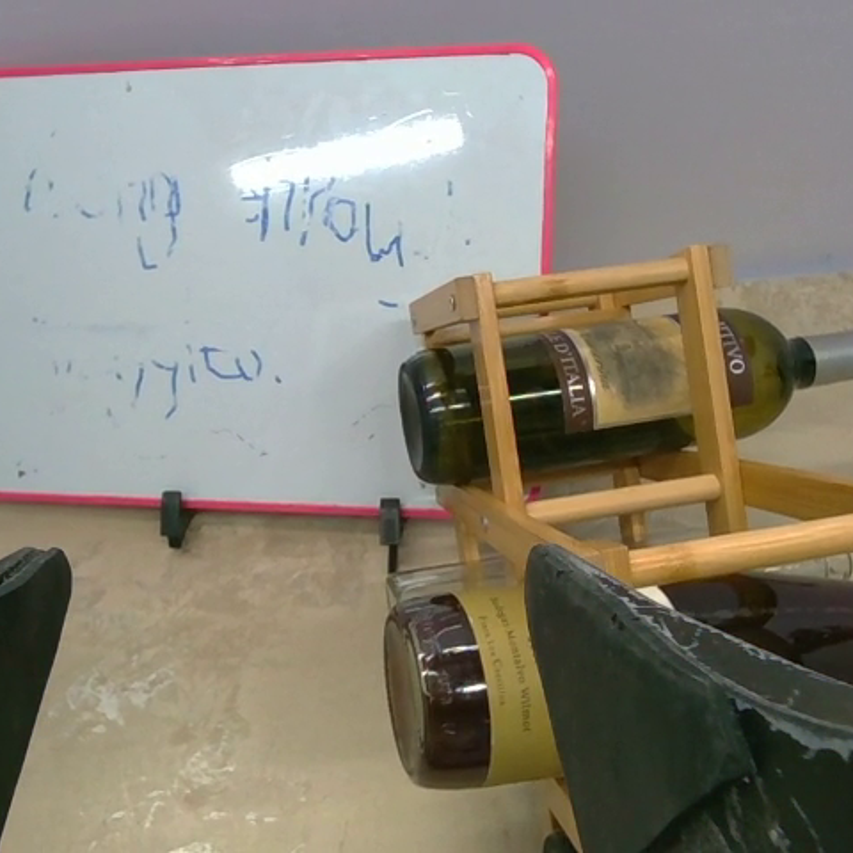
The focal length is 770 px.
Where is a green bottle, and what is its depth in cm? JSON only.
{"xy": [601, 409], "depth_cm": 38.1}
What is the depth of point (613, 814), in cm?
10.4
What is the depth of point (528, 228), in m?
0.477
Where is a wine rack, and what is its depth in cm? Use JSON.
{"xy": [846, 516], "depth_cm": 25.7}
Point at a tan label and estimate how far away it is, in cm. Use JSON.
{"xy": [523, 747], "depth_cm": 26.9}
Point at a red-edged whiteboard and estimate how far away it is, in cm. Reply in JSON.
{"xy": [208, 212], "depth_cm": 50.6}
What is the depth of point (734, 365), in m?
0.386
